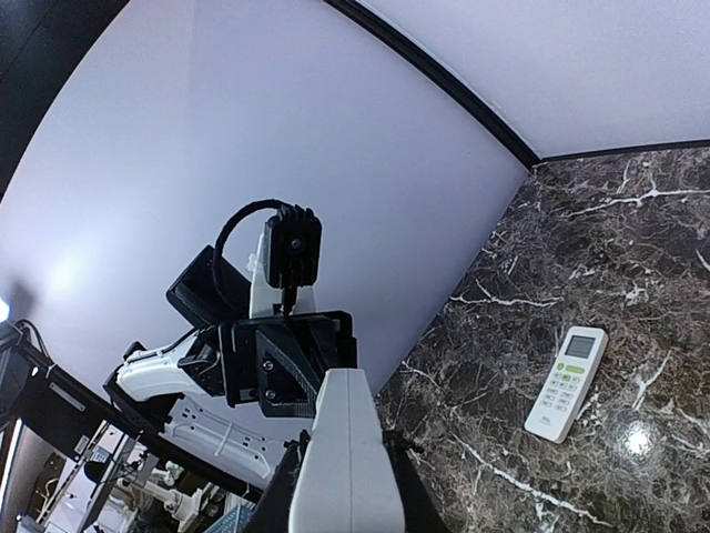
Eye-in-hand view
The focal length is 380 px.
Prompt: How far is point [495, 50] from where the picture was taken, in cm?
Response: 55

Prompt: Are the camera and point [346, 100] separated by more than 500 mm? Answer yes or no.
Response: Yes.

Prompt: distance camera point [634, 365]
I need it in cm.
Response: 31

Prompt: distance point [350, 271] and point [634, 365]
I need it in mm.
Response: 537

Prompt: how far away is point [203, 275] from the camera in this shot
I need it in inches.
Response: 12

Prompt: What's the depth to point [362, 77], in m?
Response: 0.70

